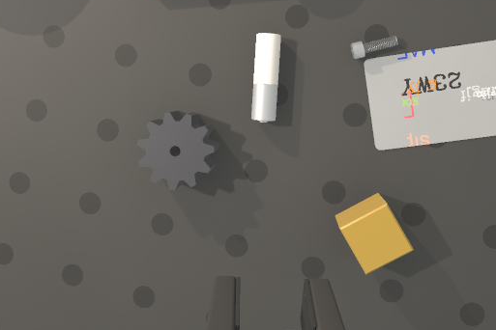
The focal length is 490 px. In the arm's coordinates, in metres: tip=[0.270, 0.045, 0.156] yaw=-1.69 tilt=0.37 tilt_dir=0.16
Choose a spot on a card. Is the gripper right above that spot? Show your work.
Card: at (447, 95)
Where the gripper would land: (281, 182)
Gap right in the image ≈ 0.093 m
Gap up in the image ≈ 0.054 m
Image right, in the arm's axes = (cos(yaw), sin(yaw)) = (cos(-1.69), sin(-1.69)) = (-0.119, -0.993)
Image up, in the arm's axes = (-sin(yaw), cos(yaw)) = (0.993, -0.119)
Move = gap right * image right + gap up * image up = 0.093 * (-0.119, -0.993) + 0.054 * (0.993, -0.119) = (0.043, -0.099) m
Goal = tip + move = (0.270, 0.045) + (0.043, -0.099) = (0.313, -0.054) m
Length of the move = sqrt(0.043^2 + (-0.099)^2) = 0.108 m
Lined up (within 0.02 m)? 0.108 >= 0.02, so no
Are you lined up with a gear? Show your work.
Gear: at (167, 151)
Where the gripper would land: (281, 182)
Gap right in the image ≈ -0.065 m
Gap up in the image ≈ 0.018 m
Image right, in the arm's axes = (cos(yaw), sin(yaw)) = (cos(-1.69), sin(-1.69)) = (-0.119, -0.993)
Image up, in the arm's axes = (-sin(yaw), cos(yaw)) = (0.993, -0.119)
Move = gap right * image right + gap up * image up = -0.065 * (-0.119, -0.993) + 0.018 * (0.993, -0.119) = (0.026, 0.062) m
Goal = tip + move = (0.270, 0.045) + (0.026, 0.062) = (0.296, 0.107) m
Length of the move = sqrt(0.026^2 + 0.062^2) = 0.067 m
Lined up (within 0.02 m)? 0.067 >= 0.02, so no
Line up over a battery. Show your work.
Battery: at (266, 77)
Where the gripper would land: (281, 182)
Gap right in the image ≈ -0.010 m
Gap up in the image ≈ 0.062 m
Image right, in the arm's axes = (cos(yaw), sin(yaw)) = (cos(-1.69), sin(-1.69)) = (-0.119, -0.993)
Image up, in the arm's axes = (-sin(yaw), cos(yaw)) = (0.993, -0.119)
Move = gap right * image right + gap up * image up = -0.010 * (-0.119, -0.993) + 0.062 * (0.993, -0.119) = (0.063, 0.003) m
Goal = tip + move = (0.270, 0.045) + (0.063, 0.003) = (0.333, 0.048) m
Length of the move = sqrt(0.063^2 + 0.003^2) = 0.063 m
Lined up to begin with (within 0.02 m)? 0.063 >= 0.02, so no
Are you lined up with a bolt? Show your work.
Bolt: at (371, 46)
Where the gripper would land: (281, 182)
Gap right in the image ≈ 0.049 m
Gap up in the image ≈ 0.081 m
Image right, in the arm's axes = (cos(yaw), sin(yaw)) = (cos(-1.69), sin(-1.69)) = (-0.119, -0.993)
Image up, in the arm's axes = (-sin(yaw), cos(yaw)) = (0.993, -0.119)
Move = gap right * image right + gap up * image up = 0.049 * (-0.119, -0.993) + 0.081 * (0.993, -0.119) = (0.075, -0.058) m
Goal = tip + move = (0.270, 0.045) + (0.075, -0.058) = (0.345, -0.013) m
Length of the move = sqrt(0.075^2 + (-0.058)^2) = 0.095 m
Lined up (within 0.02 m)? 0.095 >= 0.02, so no
